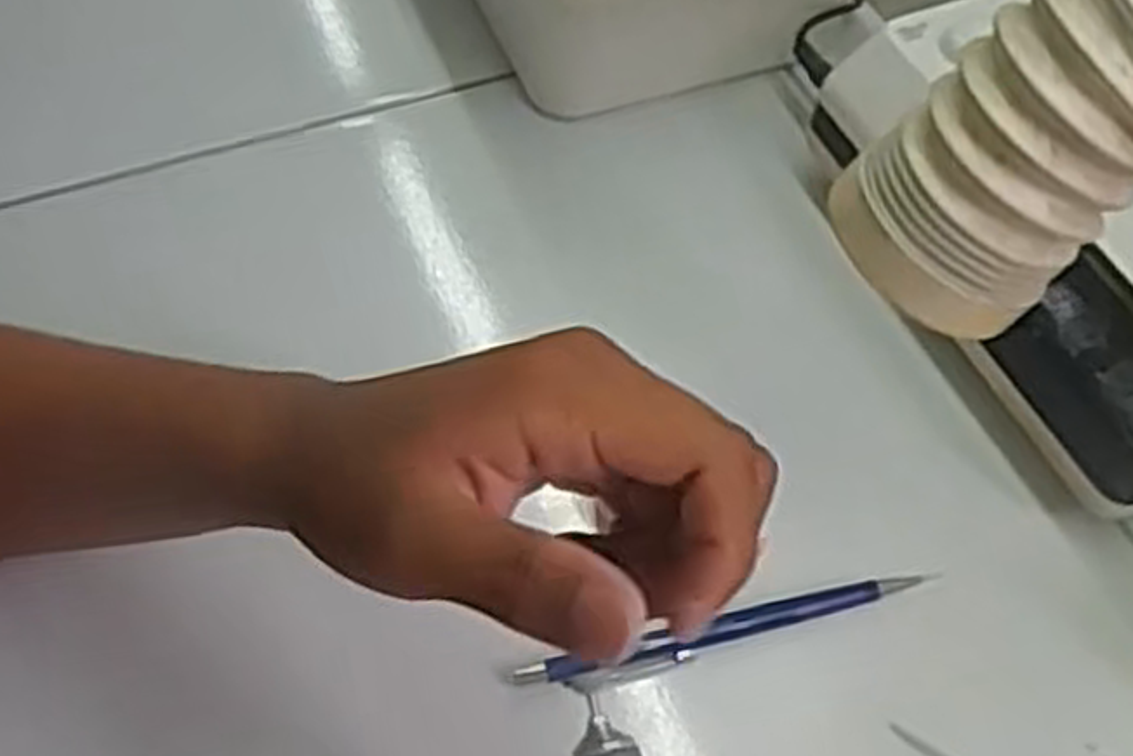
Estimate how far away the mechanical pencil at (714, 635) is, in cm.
42.3
